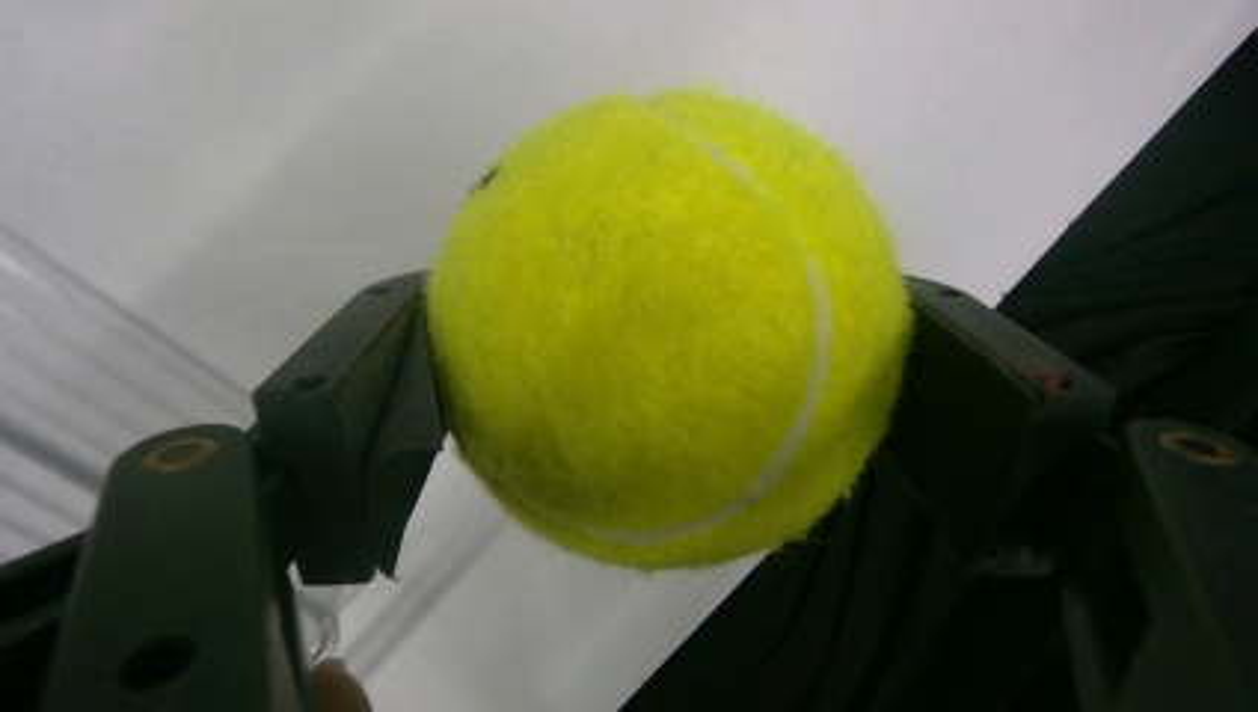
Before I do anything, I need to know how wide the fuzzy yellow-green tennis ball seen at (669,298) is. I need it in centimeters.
5.4 cm
